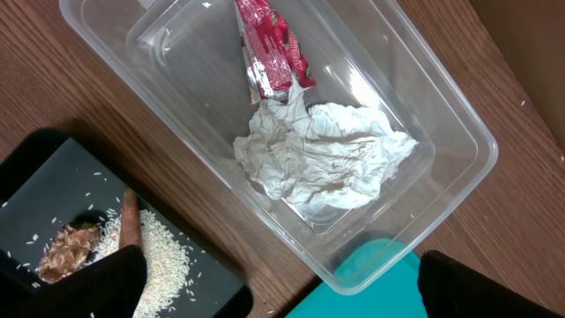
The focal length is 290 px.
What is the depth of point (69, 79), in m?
0.286
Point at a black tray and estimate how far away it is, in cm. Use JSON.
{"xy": [53, 177], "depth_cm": 29.2}
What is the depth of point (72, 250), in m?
0.286
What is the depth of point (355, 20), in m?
0.310
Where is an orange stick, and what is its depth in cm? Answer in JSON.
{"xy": [131, 220], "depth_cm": 29.1}
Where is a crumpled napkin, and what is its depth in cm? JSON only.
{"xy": [322, 163], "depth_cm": 29.2}
